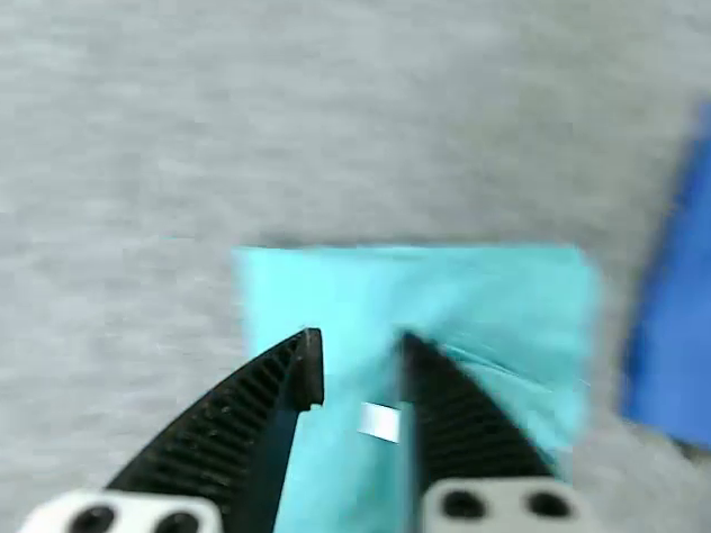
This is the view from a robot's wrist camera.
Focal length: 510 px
(1) How distant is the teal shirt near [492, 301] from the surface at [449, 129] in metres?
Solution: 0.086 meters
(2) How far does the surface at [651, 273] lie from the point of view of this shot in metres?
Solution: 0.270 meters
(3) Compute the norm of the vector from the surface at [648, 15] to the surface at [651, 273]. Use metres.
Solution: 0.131 meters
